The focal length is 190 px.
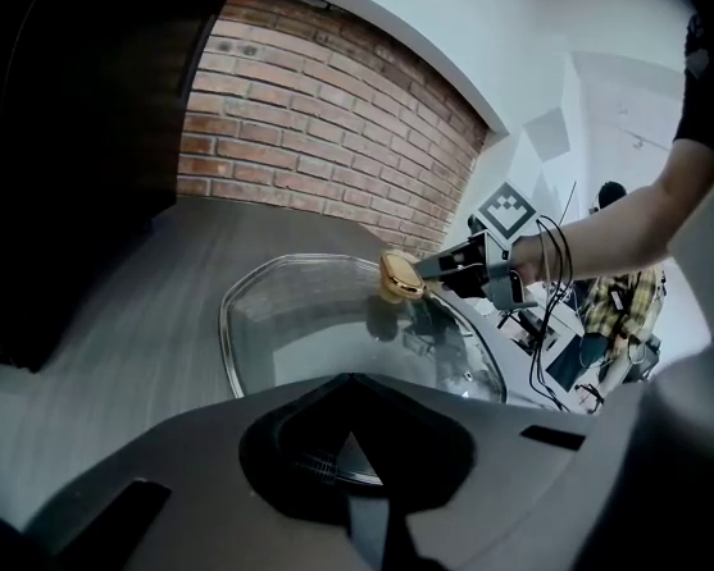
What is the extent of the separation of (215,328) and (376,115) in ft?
2.436

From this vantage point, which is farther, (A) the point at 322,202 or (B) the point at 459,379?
(A) the point at 322,202

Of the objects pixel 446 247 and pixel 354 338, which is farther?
pixel 446 247

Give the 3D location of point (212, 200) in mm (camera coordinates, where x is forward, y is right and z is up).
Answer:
(433, -404, 237)

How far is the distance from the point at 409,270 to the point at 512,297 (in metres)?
0.158

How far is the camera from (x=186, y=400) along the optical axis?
3.26 inches

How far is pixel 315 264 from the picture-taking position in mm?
293

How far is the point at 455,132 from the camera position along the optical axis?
2.210 feet

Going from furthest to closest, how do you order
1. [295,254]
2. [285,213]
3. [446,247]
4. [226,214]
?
[446,247], [285,213], [226,214], [295,254]

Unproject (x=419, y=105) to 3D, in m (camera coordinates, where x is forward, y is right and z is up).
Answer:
(0.549, 0.245, 0.678)

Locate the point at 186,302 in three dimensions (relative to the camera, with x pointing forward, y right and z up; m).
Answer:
(0.142, -0.157, -0.017)

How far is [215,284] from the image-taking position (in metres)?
0.178

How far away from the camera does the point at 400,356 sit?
17.2 centimetres

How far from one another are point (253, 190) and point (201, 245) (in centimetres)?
36.0

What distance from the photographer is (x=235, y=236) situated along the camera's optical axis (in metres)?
0.290

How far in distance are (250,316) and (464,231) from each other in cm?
104.5

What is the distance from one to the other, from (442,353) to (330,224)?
0.467 m

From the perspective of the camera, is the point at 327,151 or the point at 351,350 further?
the point at 327,151

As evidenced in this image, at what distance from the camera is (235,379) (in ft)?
0.352

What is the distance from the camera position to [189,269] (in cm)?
18.1

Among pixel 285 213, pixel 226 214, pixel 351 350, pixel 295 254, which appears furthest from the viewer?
pixel 285 213

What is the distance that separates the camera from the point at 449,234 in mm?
985

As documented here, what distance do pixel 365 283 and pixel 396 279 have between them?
0.431 feet
